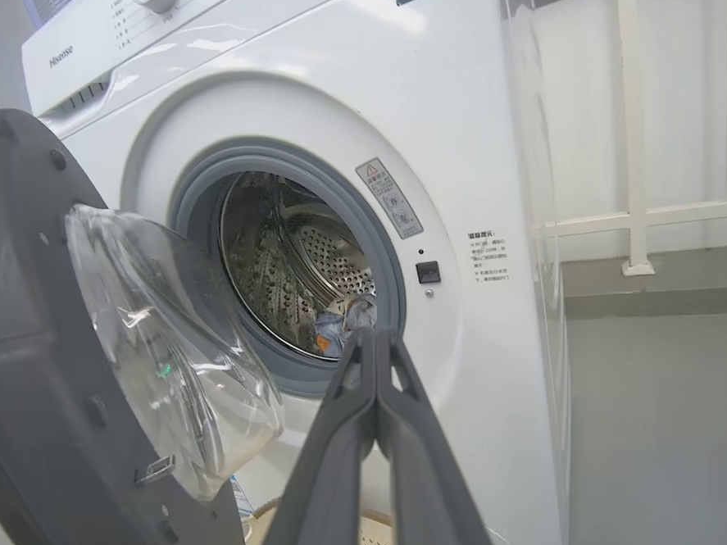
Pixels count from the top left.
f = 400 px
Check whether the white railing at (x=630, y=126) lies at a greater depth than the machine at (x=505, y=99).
yes

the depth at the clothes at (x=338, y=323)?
roughly 63.0cm

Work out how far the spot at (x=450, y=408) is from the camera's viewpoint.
roughly 42.7cm

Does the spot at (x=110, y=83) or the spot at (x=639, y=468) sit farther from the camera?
the spot at (x=639, y=468)

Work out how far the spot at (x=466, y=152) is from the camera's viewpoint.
roughly 32.2cm

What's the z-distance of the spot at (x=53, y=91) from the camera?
roughly 48.9cm

